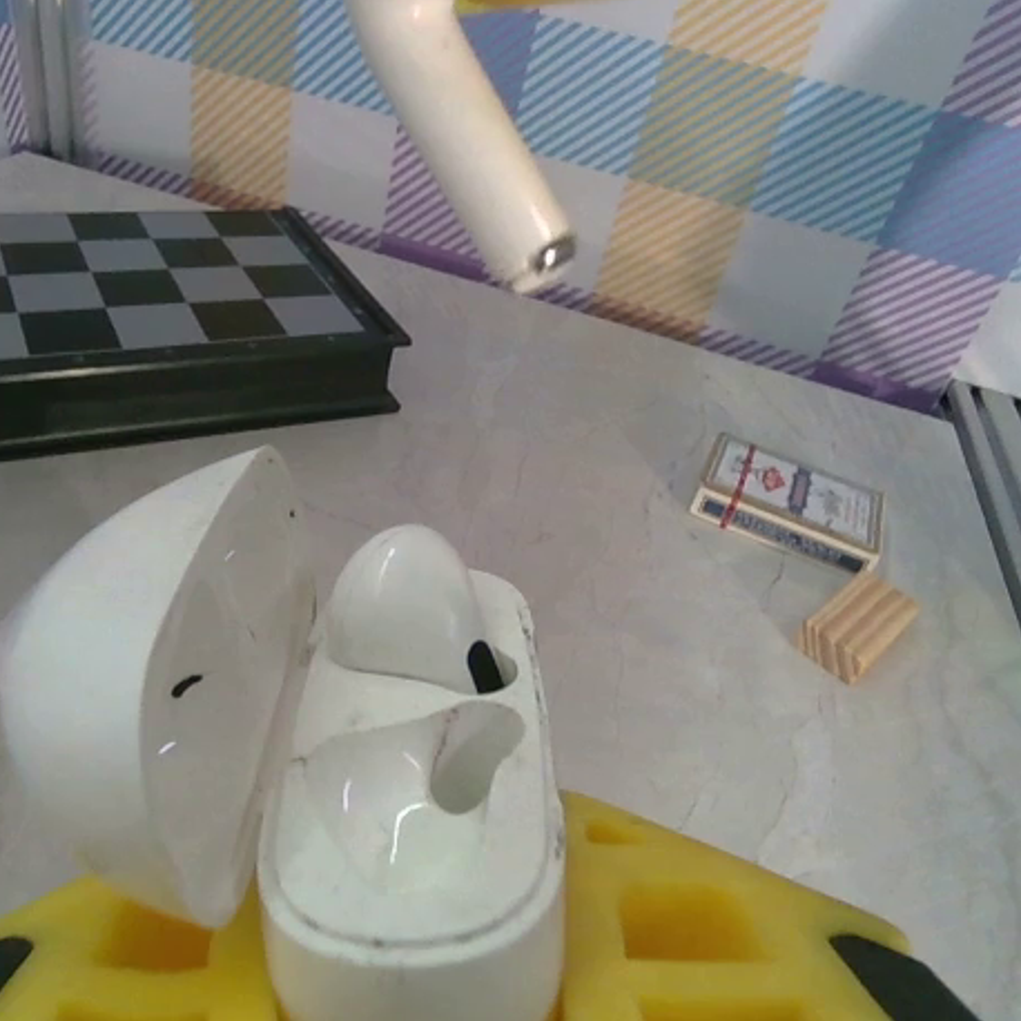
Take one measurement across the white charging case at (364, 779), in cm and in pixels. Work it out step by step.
Physical span ~ 4.1 cm
Edge pixels: (80, 543), (561, 944)
Span in the image = sqrt((561 - 80)**2 + (944 - 543)**2) = 626 px
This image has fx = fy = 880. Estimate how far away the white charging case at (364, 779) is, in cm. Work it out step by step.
Distance from the camera = focal length * physical span / span in the image = 880 * 4.1 / 626 = 5.8 cm
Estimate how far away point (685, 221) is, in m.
0.630
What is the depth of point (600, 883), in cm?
6.6
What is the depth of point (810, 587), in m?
0.406
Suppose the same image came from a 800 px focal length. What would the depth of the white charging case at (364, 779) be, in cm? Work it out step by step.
Distance from the camera = focal length * physical span / span in the image = 800 * 4.1 / 626 = 5.2 cm
